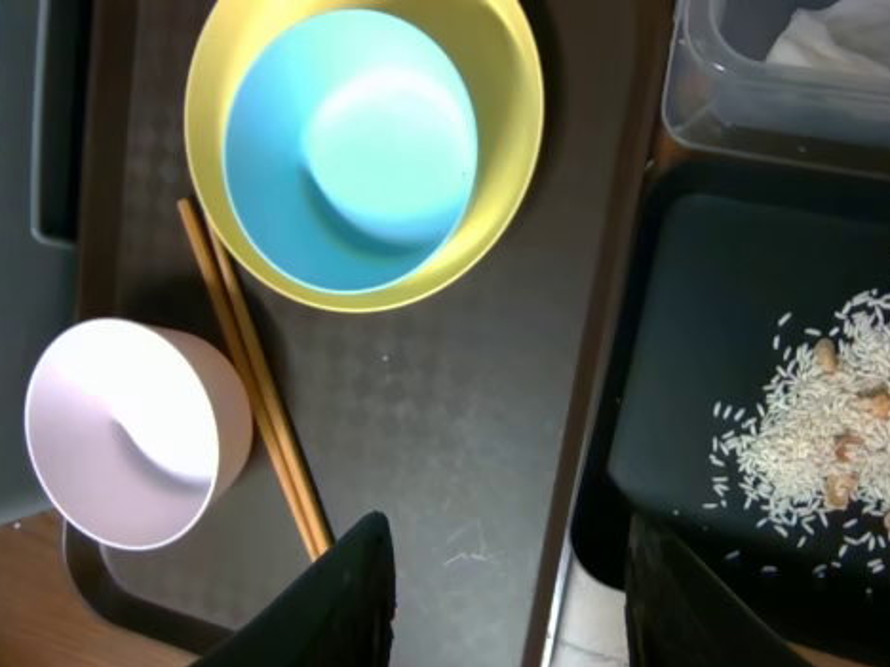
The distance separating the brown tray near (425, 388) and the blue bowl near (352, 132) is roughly 13.4 centimetres.
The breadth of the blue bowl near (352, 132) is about 12.1 centimetres.
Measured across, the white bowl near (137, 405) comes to 12.0 centimetres.
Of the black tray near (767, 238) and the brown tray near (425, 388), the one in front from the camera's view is the black tray.
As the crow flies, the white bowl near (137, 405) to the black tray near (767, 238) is 35.2 centimetres.
